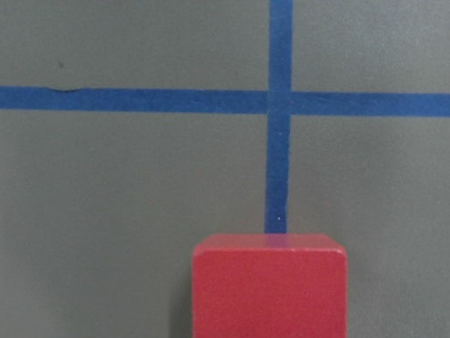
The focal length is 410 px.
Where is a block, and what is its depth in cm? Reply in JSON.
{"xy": [270, 291], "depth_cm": 13.2}
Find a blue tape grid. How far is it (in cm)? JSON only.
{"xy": [279, 102], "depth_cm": 17.9}
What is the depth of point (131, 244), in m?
0.19
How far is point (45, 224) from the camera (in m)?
0.19
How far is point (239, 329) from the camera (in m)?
0.13
